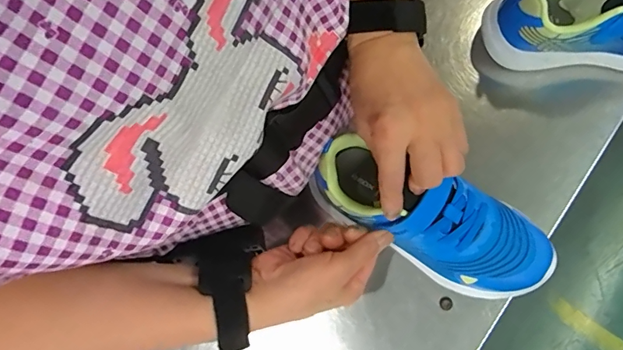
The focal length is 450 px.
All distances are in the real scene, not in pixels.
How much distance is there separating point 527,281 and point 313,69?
0.253 meters

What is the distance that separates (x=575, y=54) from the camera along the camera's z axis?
0.404 metres

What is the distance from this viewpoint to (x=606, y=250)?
416 mm

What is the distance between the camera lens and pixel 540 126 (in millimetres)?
424

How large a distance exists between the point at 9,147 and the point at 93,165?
0.032 metres

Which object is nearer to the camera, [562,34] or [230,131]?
[230,131]

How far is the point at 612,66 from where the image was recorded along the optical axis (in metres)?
0.418

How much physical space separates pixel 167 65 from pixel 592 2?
1.281 feet

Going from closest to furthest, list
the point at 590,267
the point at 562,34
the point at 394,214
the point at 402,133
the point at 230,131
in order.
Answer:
the point at 230,131
the point at 402,133
the point at 394,214
the point at 562,34
the point at 590,267

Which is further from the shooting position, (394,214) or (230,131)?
(394,214)

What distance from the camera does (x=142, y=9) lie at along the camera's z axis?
0.195 m

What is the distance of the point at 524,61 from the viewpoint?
0.422m

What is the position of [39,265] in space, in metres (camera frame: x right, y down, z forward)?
(-0.114, 0.039, 0.213)

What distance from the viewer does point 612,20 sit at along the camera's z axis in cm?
35.3

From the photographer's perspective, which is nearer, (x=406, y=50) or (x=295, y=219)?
(x=406, y=50)

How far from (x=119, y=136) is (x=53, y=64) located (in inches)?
1.63

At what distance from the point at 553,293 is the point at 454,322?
108mm

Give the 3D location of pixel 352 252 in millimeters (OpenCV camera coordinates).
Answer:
(33, 60, 345)

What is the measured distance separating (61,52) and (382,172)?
0.637 feet

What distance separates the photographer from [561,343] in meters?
0.403

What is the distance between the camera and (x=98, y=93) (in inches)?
7.64

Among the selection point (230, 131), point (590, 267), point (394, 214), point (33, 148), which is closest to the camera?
point (33, 148)

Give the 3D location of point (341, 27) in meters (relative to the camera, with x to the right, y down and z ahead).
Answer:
(0.020, -0.093, 0.287)
